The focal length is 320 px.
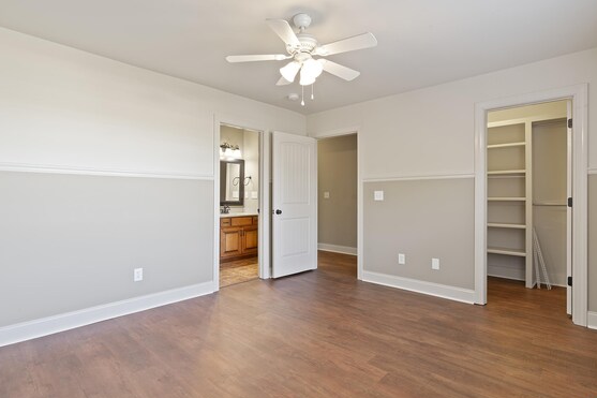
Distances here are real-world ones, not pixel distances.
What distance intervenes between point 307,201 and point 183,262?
202cm

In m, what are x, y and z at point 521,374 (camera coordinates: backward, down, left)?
(-2.06, 1.13, -1.44)

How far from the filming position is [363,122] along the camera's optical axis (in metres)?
4.39

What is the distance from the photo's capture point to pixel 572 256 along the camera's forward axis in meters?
2.91

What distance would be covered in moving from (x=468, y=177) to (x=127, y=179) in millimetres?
3593

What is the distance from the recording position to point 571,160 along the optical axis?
9.54 ft

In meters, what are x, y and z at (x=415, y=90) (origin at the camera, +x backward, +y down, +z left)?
(-3.87, -1.34, -1.44)

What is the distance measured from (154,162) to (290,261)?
7.49ft

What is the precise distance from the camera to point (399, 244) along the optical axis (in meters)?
4.06

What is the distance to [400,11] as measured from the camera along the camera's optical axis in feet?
7.29

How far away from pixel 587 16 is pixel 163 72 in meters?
3.69

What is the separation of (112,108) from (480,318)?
4051 millimetres

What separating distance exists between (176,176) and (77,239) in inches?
43.1

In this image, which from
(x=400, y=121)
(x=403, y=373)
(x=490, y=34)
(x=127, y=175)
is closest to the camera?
(x=403, y=373)

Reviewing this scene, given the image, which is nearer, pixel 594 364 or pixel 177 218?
pixel 594 364

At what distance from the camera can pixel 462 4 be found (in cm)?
214

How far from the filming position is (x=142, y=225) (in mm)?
3250

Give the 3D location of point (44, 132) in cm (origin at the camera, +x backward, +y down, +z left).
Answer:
(-267, -56, 213)

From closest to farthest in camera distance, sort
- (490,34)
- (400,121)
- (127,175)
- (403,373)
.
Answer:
(403,373) < (490,34) < (127,175) < (400,121)

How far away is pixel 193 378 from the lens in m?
2.05

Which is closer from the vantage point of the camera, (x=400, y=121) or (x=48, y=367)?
(x=48, y=367)

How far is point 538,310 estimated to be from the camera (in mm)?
3199

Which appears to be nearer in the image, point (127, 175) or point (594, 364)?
point (594, 364)
